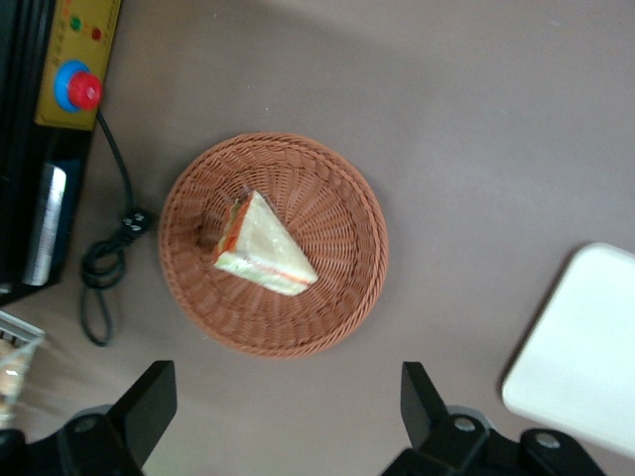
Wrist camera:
If the red button at (77, 88) were exchanged with the sandwich, would the red button at (77, 88) have to travel rightward in the camera's view?
Answer: yes
A person stands across from the camera looking straight at it. To that person, is the sandwich on the right or left side of the red button at (77, 88)?
Answer: left
If you slide a sheet of paper down over the printed photo from its top edge, which of the sandwich or the red button at (77, 88) gets hidden first?
Answer: the red button
